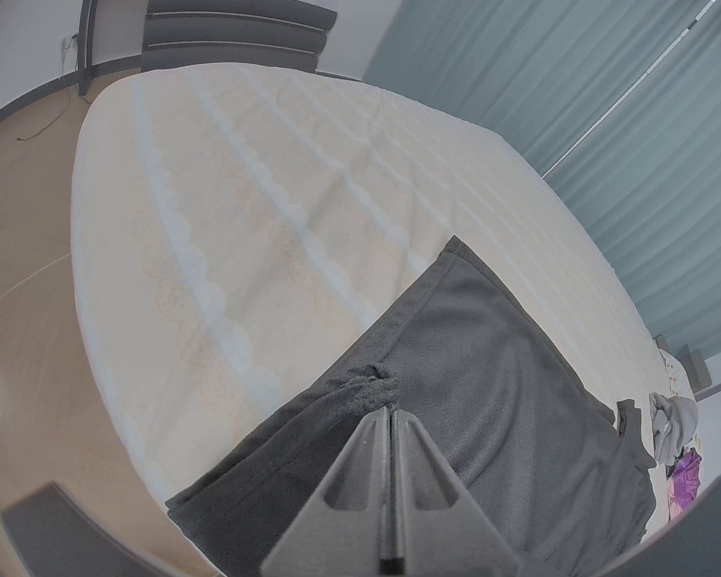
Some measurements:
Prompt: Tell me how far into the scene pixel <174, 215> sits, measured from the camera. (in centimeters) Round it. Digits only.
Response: 14

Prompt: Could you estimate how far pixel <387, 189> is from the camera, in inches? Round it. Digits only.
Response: 10

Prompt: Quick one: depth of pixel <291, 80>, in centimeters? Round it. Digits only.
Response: 31

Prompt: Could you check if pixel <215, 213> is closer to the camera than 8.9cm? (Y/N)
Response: N

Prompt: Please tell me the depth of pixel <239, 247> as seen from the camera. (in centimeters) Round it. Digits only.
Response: 15

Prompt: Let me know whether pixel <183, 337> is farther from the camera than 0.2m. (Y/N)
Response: N

